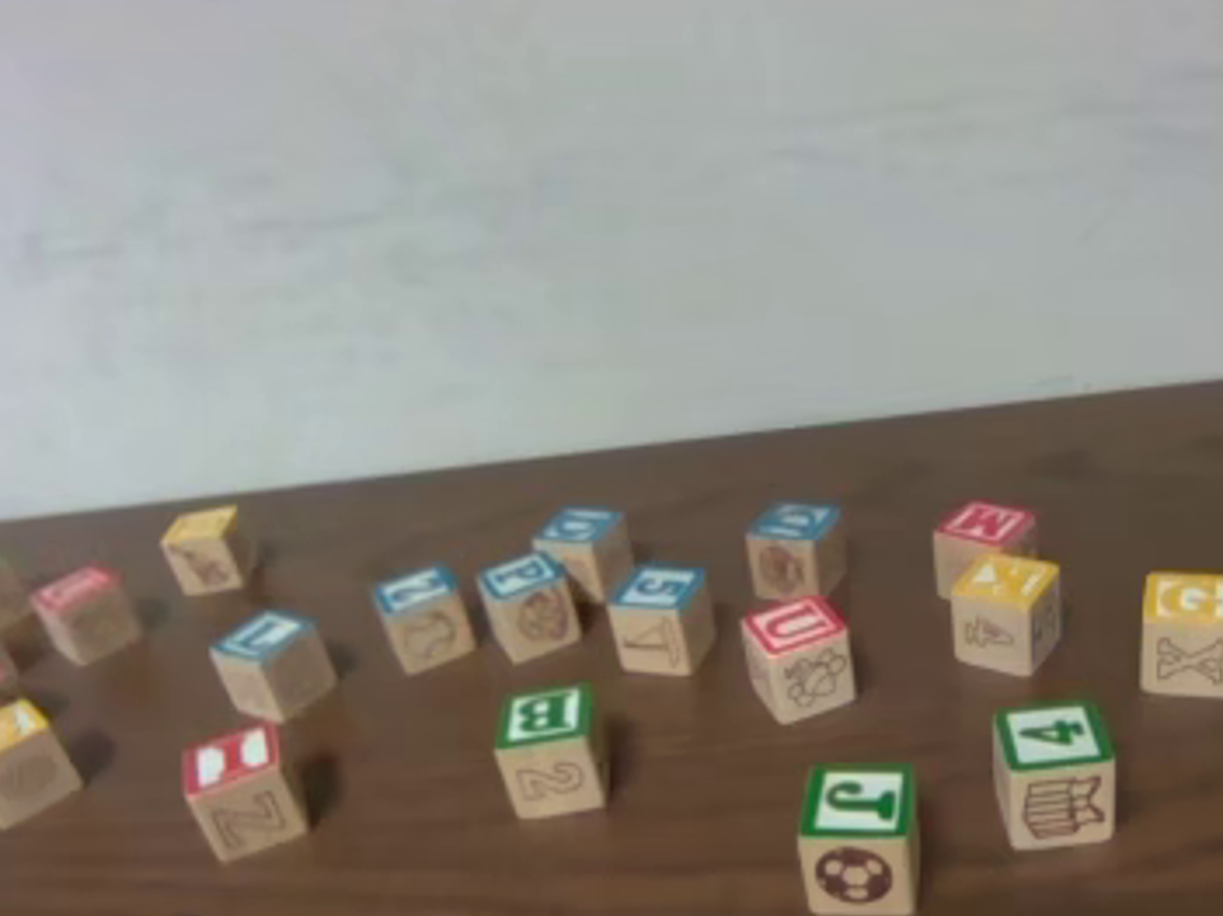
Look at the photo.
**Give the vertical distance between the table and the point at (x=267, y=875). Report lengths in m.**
Roughly 0.000 meters.

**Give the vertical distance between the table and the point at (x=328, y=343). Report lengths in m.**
Roughly 0.079 meters.

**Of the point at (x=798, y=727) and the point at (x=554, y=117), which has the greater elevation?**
The point at (x=554, y=117).

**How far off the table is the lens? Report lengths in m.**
Roughly 0.245 meters.

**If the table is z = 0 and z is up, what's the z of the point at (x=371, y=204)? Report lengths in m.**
Roughly 0.146 meters.

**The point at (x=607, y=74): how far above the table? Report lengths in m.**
Roughly 0.189 meters.

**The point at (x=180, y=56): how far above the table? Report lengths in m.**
Roughly 0.225 meters.

